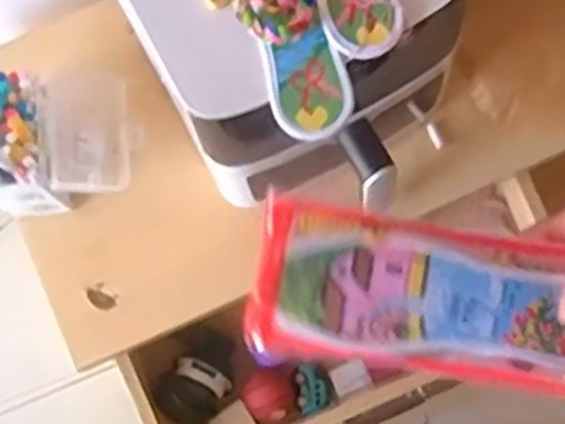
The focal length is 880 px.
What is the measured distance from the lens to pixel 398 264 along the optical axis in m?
0.527

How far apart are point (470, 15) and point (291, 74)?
13.62 inches

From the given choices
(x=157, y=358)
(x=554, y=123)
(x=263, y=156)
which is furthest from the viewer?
(x=157, y=358)

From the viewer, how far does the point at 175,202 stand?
90.2cm

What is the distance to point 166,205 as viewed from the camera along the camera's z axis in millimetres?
904

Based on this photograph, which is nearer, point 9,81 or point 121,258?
point 9,81

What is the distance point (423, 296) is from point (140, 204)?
0.445 meters

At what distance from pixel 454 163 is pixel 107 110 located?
1.124 ft

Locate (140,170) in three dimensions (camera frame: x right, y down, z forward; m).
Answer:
(-0.143, -0.041, 0.899)

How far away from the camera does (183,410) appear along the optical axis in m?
1.001

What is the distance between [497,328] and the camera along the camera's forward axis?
52.4 centimetres

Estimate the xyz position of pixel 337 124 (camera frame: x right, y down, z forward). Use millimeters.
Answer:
(39, -60, 617)

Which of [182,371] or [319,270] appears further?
[182,371]

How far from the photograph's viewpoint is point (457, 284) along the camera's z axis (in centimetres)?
52.7

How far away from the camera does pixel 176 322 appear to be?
3.024 feet

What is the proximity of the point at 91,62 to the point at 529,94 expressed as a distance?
44.2 centimetres

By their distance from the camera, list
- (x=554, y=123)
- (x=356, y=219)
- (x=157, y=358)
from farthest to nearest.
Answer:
(x=157, y=358) → (x=554, y=123) → (x=356, y=219)

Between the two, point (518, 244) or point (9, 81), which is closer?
point (518, 244)

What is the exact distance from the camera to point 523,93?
0.894 meters

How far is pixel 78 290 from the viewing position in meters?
0.906

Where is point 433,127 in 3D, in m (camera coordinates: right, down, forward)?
(0.152, -0.085, 0.894)

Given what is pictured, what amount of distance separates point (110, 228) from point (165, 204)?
0.062 m

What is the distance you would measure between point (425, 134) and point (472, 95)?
0.062 m
